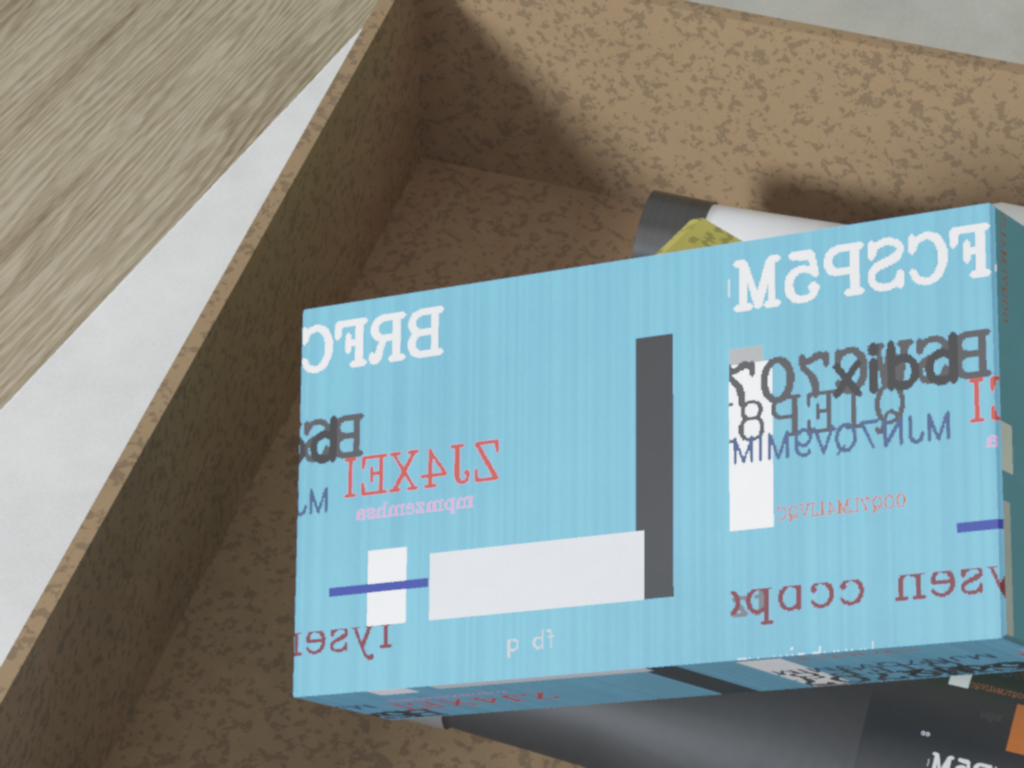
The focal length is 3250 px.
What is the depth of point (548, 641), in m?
0.68
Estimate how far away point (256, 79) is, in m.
2.37
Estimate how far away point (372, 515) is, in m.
0.71
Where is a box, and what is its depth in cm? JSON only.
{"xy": [669, 475], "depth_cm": 67.4}
